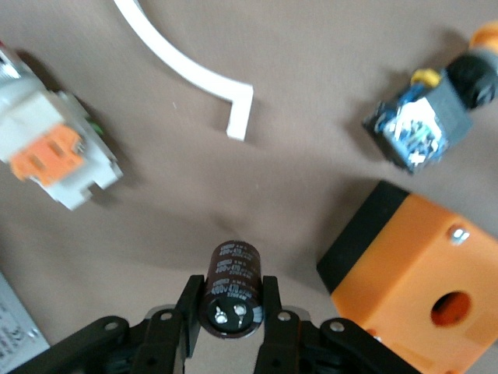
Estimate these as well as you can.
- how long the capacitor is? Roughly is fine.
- about 5 cm
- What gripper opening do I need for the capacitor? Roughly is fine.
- about 3 cm
